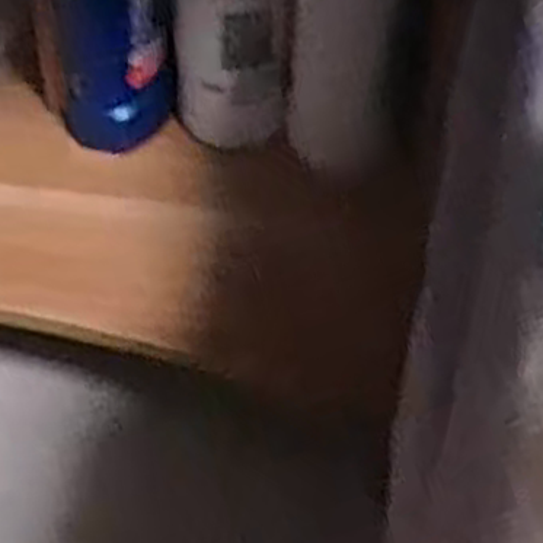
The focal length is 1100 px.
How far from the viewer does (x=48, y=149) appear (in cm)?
76.9

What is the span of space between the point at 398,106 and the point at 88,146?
226 millimetres

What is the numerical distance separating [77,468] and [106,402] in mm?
54

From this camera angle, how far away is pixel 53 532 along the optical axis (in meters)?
0.723

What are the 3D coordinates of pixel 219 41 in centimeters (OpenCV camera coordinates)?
(-3.3, -14.5, 69.6)

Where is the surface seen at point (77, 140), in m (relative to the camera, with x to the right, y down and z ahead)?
(-0.135, -0.091, 0.770)

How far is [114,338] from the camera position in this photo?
0.671 meters

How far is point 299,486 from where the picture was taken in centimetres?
70.5

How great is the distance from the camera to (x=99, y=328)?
2.201 feet

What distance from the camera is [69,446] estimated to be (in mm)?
751

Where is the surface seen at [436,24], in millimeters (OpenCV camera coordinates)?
(95, -142, 635)

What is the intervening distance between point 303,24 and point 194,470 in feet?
0.971

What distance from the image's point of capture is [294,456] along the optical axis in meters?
0.709

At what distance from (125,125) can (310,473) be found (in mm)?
265

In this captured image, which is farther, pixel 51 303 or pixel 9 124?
pixel 9 124

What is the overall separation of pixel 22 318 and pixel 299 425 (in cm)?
18.9

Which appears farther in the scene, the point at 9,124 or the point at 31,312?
the point at 9,124

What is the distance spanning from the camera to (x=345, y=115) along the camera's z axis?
707 mm

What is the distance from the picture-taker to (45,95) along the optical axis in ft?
2.465

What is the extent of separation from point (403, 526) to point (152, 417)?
1.050ft
